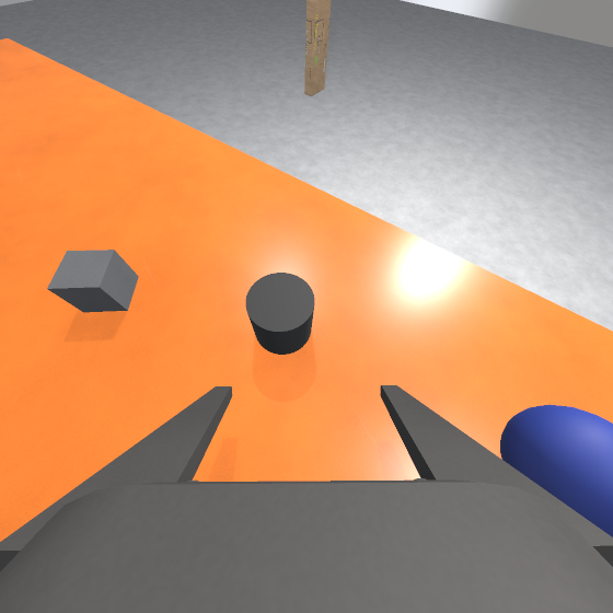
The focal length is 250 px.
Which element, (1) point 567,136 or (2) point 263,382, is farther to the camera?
(1) point 567,136

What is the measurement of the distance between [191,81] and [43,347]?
2335 millimetres

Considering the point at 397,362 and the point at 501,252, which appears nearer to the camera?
the point at 397,362

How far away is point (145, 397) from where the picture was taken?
0.405ft

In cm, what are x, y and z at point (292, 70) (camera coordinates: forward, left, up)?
(188.4, 10.2, 176.6)

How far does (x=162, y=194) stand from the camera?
197mm

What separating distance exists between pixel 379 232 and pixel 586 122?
256.9cm

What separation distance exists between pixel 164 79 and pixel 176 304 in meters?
2.403

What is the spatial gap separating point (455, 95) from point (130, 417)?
252.2cm

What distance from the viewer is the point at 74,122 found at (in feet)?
0.802

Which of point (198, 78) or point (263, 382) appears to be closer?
point (263, 382)

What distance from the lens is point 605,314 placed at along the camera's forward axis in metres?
0.913

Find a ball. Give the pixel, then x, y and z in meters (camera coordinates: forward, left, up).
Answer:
[565,458], at (0.085, -0.087, -0.051)

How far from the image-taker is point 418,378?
0.133m

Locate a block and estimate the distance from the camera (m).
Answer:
[94, 280], 0.127 m

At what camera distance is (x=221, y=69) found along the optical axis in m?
1.849

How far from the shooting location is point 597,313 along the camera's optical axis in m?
0.914

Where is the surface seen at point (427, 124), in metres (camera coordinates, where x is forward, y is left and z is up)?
(1.556, -0.748, 1.127)

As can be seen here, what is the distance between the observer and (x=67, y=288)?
124 mm

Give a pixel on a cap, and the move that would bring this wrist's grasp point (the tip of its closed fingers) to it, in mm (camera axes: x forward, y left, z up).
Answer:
(280, 312), offset (8, 12, 33)
